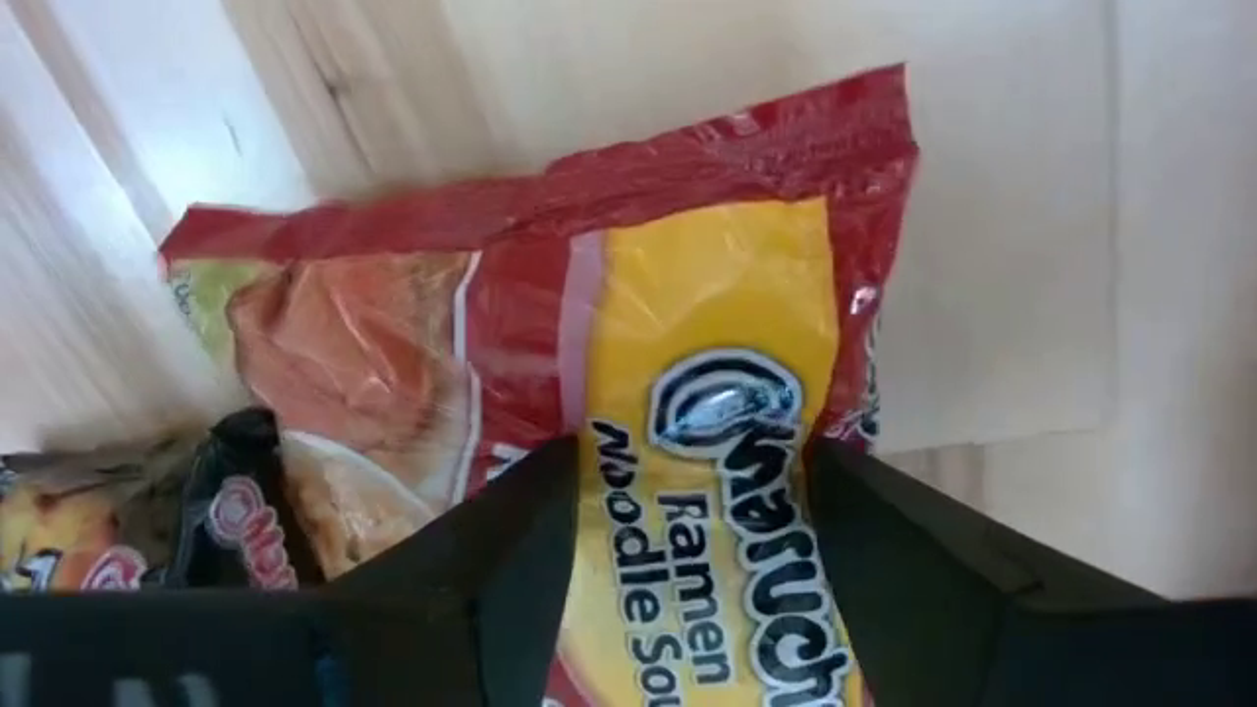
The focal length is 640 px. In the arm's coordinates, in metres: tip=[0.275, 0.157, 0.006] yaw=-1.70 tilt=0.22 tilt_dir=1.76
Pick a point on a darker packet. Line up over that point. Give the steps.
Darker packet: pixel (224, 531)
Where the gripper would land: (698, 468)
Offset right in the picture ≈ -0.081 m
Offset up in the picture ≈ -0.012 m
Picture right, in the arm's axes = (cos(yaw), sin(yaw)) = (cos(-1.70), sin(-1.70)) = (-0.129, -0.992)
Picture up, in the arm's axes = (-sin(yaw), cos(yaw)) = (0.992, -0.129)
Move = offset right · picture right + offset up · picture up = -0.081 · (-0.129, -0.992) + (-0.012) · (0.992, -0.129) = (-0.001, 0.082) m
Target = tip + move = (0.275, 0.157) + (-0.001, 0.082) = (0.274, 0.239) m
Distance to move = √((-0.001)² + 0.082²) = 0.082 m
Already lined up (within 0.02 m)? 0.082 ≥ 0.02, so no
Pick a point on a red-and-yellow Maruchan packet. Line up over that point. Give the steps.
Red-and-yellow Maruchan packet: pixel (649, 374)
Where the gripper would land: (698, 468)
Offset right in the picture ≈ -0.006 m
Offset up in the picture ≈ 0.023 m
Picture right, in the arm's axes = (cos(yaw), sin(yaw)) = (cos(-1.70), sin(-1.70)) = (-0.129, -0.992)
Picture up, in the arm's axes = (-sin(yaw), cos(yaw)) = (0.992, -0.129)
Move = offset right · picture right + offset up · picture up = -0.006 · (-0.129, -0.992) + 0.023 · (0.992, -0.129) = (0.024, 0.003) m
Target = tip + move = (0.275, 0.157) + (0.024, 0.003) = (0.299, 0.160) m
Distance to move = √(0.024² + 0.003²) = 0.024 m
Already lined up (within 0.02 m)? 0.024 ≥ 0.02, so no
